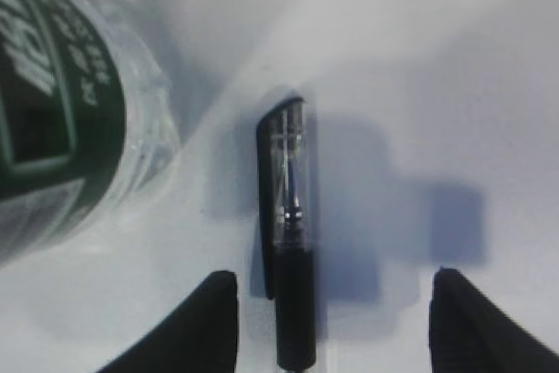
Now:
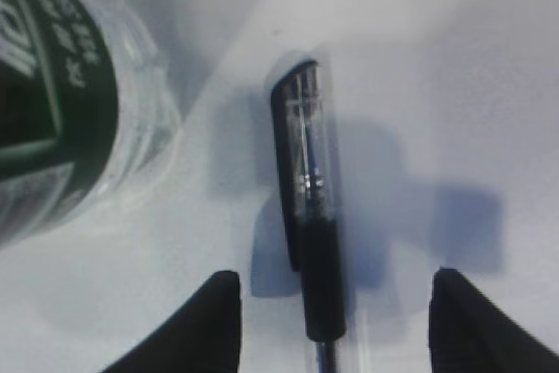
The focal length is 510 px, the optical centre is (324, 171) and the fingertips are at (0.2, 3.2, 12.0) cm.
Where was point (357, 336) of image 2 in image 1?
[326, 361]
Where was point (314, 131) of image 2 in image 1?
[297, 165]
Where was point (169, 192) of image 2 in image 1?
[165, 212]
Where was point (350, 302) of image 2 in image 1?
[321, 331]
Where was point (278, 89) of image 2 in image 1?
[265, 121]
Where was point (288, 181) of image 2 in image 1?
[269, 211]
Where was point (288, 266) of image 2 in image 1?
[264, 293]
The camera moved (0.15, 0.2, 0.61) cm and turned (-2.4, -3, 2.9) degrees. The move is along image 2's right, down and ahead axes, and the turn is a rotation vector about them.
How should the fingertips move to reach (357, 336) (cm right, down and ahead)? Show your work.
Match in image 1: (326, 361)
Lens distortion: small
With the camera's turn undone = (326, 361) rotated by (2.4, 3, -2.9) degrees = (361, 336)
Parallax in x = 361 - 357 = 4 px, too small to triangulate
Depth by eye ≈ 13.2 cm
Right of the camera = (x - centre x) * depth / focal length = (357 - 324) * 13.2 / 510 = 0.9 cm
Down from the camera = (y - centre y) * depth / focal length = (336 - 171) * 13.2 / 510 = 4.3 cm
Offset = (right, down, depth) - fingertips = (0.9, 4.3, 13.2) - (0.2, 3.2, 12.0) = (0.7, 1.1, 1.2) cm
Would the fingertips close on that exact spot? maybe
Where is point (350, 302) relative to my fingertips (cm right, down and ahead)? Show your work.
Match in image 1: (321, 331)
Lens distortion: small
With the camera's turn undone = (321, 331) rotated by (2.4, 3, -2.9) degrees = (355, 307)
Parallax in x = 355 - 350 = 5 px, too small to triangulate
Depth by eye ≈ 13.0 cm
Right of the camera = (x - centre x) * depth / focal length = (350 - 324) * 13.0 / 510 = 0.7 cm
Down from the camera = (y - centre y) * depth / focal length = (302 - 171) * 13.0 / 510 = 3.3 cm
Offset = (right, down, depth) - fingertips = (0.7, 3.3, 13.0) - (0.2, 3.2, 12.0) = (0.5, 0.1, 1.0) cm
Would the fingertips close on that exact spot? maybe
